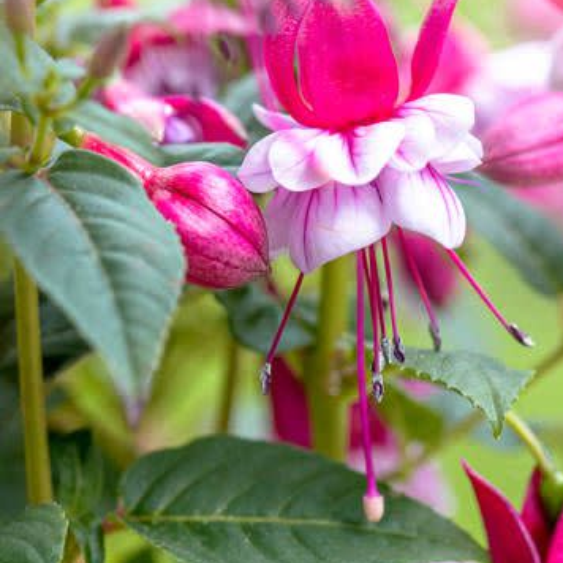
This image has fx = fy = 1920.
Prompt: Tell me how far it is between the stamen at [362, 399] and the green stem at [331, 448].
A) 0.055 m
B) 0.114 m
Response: A

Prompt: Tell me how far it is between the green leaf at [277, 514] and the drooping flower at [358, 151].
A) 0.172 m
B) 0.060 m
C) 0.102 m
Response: B

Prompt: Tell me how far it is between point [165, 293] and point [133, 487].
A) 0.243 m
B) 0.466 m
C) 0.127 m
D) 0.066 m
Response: D

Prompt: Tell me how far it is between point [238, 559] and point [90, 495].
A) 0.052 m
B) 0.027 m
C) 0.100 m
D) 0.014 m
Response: B

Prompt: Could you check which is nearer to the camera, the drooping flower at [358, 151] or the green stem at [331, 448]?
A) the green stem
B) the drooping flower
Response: B

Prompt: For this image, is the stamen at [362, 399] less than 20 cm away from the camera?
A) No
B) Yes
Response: A

